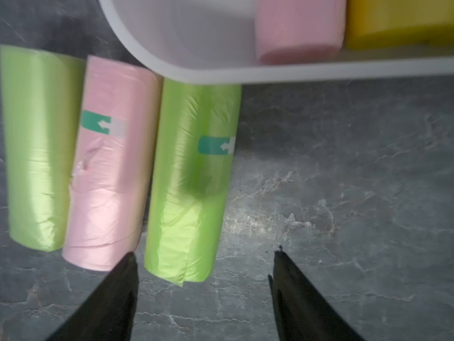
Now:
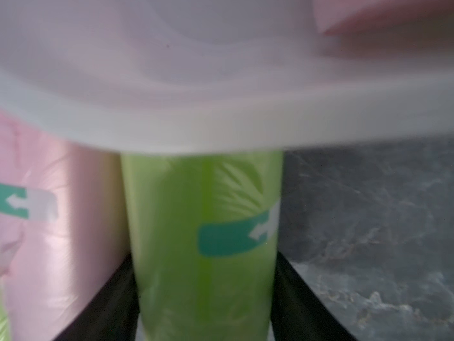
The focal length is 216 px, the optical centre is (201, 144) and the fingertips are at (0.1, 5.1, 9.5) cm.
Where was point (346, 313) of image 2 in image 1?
[275, 229]
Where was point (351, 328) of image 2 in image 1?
[279, 240]
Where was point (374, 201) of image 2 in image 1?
[289, 155]
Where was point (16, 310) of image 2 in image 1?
[83, 194]
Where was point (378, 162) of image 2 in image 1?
[291, 133]
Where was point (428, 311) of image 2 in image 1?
[319, 225]
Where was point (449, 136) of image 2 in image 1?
[323, 120]
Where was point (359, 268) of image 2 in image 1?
[282, 198]
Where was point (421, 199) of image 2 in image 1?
[312, 154]
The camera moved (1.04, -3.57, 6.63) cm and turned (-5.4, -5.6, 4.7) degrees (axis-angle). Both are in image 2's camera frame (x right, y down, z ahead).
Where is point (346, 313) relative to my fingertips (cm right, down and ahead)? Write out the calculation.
Same point in image 1: (275, 229)
Lens distortion: small
Corrected for the turn = (275, 229) rotated by (5.4, 5.6, -4.7) degrees = (303, 202)
Shift in y = 202 - 313 = -111 px
Pixels from centre = 202 - 144 = 58 px
Depth = (focal length · move down - pixels from centre · move ahead) / shift = (216 · (-3.57) - 58 · 6.63) / (-111) = (-771.12 - 384.54) / (-111) = -1155.66 / (-111) = 10.4 cm
Right of the camera ≈ 6.9 cm
Down from the camera ≈ 7.6 cm
Offset = (right, down, depth) - fingertips = (6.9, 7.6, 10.4) - (0.1, 5.1, 9.5) = (6.8, 2.5, 0.9) cm
Would closing now pinch that exact spot? no
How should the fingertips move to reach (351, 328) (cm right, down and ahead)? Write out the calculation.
Same point in image 1: (279, 240)
Lens distortion: small
Corrected for the turn = (279, 240) rotated by (5.4, 5.6, -4.7) degrees = (307, 213)
Shift in y = 213 - 328 = -115 px
Pixels from centre = 213 - 144 = 69 px
Depth = (focal length · move down - pixels from centre · move ahead) / shift = (216 · (-3.57) - 69 · 6.63) / (-115) = (-771.12 - 457.47) / (-115) = -1228.59 / (-115) = 10.7 cm
Right of the camera ≈ 7.4 cm
Down from the camera ≈ 8.5 cm
Offset = (right, down, depth) - fingertips = (7.4, 8.5, 10.7) - (0.1, 5.1, 9.5) = (7.3, 3.4, 1.2) cm
Would closing now pinch that exact spot? no
